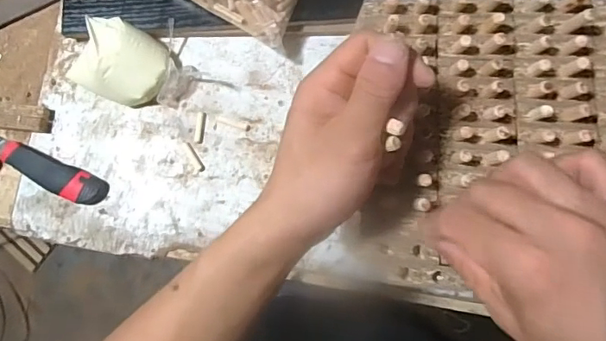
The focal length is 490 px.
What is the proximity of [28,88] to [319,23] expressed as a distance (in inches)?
15.25

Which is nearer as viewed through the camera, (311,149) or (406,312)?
(311,149)

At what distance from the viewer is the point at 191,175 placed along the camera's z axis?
1.969ft

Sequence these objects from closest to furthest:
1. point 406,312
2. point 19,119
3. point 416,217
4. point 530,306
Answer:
1. point 530,306
2. point 416,217
3. point 406,312
4. point 19,119

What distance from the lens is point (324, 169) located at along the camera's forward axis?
26.5cm

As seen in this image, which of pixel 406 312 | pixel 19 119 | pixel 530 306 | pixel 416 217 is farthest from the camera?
pixel 19 119

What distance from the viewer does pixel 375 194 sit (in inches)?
13.42

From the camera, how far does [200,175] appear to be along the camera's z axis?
0.601m

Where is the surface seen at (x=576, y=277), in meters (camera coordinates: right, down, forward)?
(0.119, 0.046, 0.244)

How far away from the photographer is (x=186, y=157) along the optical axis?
602 millimetres

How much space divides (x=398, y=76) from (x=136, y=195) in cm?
43.1

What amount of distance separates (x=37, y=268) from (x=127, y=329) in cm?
125.9

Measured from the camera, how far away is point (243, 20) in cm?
55.8

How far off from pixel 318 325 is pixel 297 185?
25.5cm

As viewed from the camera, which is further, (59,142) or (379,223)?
(59,142)

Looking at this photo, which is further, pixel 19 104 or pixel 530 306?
pixel 19 104

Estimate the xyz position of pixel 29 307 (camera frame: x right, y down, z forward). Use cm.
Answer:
(-79.7, 39.9, 139.4)

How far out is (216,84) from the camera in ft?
1.999

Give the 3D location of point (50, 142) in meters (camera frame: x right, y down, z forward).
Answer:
(-0.326, -0.036, 0.600)

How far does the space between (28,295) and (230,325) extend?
1.347m

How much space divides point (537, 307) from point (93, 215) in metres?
0.501

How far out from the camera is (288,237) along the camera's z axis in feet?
0.916

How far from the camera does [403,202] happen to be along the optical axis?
33.9 cm
